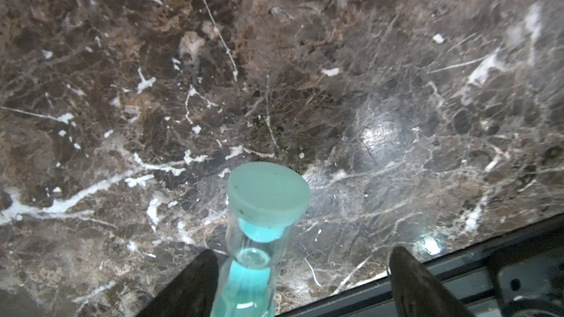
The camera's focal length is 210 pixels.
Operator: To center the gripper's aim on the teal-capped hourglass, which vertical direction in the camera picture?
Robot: up
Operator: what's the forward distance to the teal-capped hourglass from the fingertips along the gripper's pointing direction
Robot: 2.0 cm
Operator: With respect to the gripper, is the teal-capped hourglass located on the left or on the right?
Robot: left
